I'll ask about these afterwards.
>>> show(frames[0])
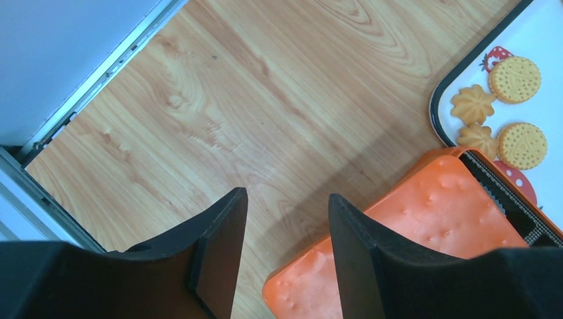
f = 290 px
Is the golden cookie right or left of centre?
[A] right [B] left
[A]
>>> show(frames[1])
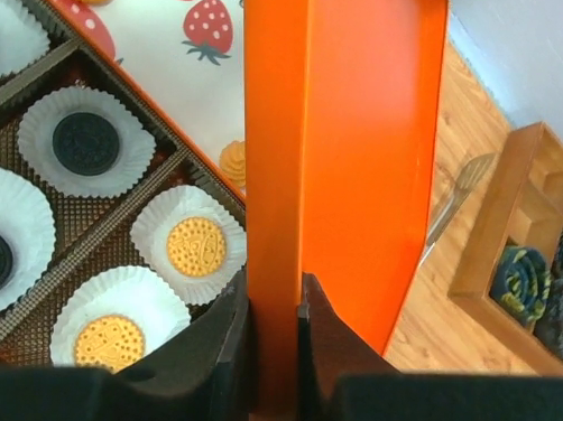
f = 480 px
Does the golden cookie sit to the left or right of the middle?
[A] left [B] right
[A]
